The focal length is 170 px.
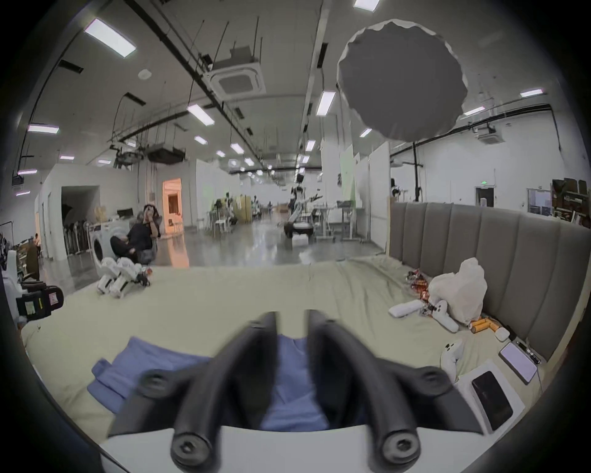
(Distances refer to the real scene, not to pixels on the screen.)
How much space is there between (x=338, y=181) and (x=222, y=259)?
4.434 m

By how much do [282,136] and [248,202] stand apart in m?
3.316

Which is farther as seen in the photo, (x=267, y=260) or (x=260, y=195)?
(x=260, y=195)

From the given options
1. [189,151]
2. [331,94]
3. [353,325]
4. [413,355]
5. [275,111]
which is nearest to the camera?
[413,355]

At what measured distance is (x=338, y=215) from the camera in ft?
16.595

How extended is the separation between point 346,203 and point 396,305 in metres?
3.408

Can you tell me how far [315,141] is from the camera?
6268 millimetres

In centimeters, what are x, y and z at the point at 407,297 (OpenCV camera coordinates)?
(42.7, 22.9, 55.6)

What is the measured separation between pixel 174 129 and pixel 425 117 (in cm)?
787.3

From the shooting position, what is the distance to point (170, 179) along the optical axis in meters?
5.799

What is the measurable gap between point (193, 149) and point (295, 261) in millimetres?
6909

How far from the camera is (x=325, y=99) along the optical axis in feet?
10.920

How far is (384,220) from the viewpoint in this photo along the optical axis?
8.692 ft

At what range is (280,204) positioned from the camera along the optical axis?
6.821 m

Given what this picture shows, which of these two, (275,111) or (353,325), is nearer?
(353,325)

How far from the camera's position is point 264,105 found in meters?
5.117

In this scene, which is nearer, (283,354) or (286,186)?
(283,354)

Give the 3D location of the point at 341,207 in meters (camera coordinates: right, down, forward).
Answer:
(1.004, -0.653, 3.752)

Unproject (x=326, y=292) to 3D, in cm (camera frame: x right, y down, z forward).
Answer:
(12.5, 22.5, 68.5)

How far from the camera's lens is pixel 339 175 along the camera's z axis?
18.359 feet

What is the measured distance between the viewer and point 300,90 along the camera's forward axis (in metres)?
4.409

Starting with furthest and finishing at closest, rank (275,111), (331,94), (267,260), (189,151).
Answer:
1. (189,151)
2. (275,111)
3. (331,94)
4. (267,260)

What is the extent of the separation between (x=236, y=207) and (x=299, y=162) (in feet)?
10.390
